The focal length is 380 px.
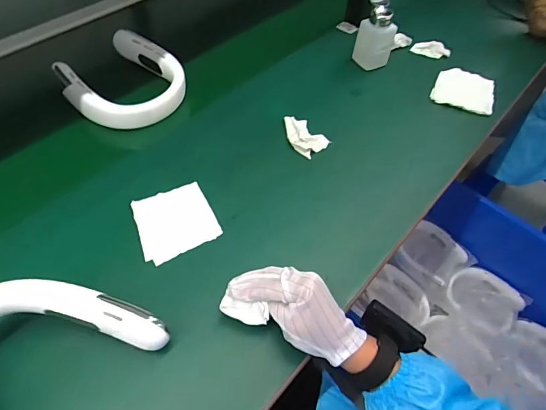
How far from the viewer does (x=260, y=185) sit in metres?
0.560

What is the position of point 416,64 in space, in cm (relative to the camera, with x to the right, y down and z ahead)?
(28.1, -27.7, 75.5)

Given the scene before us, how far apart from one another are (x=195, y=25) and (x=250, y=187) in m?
1.115

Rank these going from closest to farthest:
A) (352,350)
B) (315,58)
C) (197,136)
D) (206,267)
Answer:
(352,350) < (206,267) < (197,136) < (315,58)

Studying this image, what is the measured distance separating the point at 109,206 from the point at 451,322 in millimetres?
890

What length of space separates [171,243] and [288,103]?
325mm

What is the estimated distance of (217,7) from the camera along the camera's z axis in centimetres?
138.7

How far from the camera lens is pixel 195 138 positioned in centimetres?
61.5

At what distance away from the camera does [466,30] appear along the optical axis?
85.4cm

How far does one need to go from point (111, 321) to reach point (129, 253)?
11.9 centimetres

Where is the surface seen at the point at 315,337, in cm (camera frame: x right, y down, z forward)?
(4.2, 13.2, 38.3)

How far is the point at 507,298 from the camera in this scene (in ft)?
3.467

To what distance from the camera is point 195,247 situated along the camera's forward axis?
498 mm

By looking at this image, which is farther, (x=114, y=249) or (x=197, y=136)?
(x=197, y=136)

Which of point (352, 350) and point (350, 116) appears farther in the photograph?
point (350, 116)

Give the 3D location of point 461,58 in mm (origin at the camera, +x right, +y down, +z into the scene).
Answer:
(381, -296, 778)

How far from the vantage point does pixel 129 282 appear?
46.7cm

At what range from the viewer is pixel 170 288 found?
0.466 metres

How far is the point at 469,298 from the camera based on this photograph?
1114mm

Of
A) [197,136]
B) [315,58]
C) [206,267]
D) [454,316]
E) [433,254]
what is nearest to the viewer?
[206,267]

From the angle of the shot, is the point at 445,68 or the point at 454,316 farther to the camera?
the point at 454,316

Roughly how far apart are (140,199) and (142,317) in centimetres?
19.1

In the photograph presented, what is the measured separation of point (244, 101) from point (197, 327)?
1.319 ft
